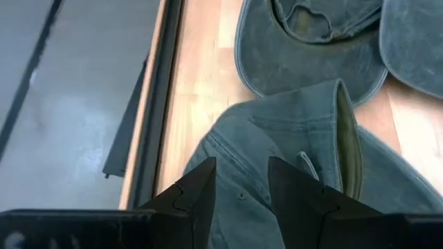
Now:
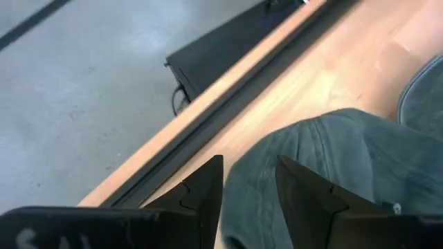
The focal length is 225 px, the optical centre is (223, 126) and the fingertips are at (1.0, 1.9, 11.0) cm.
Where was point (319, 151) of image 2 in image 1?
[224, 153]
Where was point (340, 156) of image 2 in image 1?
[241, 147]
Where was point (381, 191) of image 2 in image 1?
[290, 148]
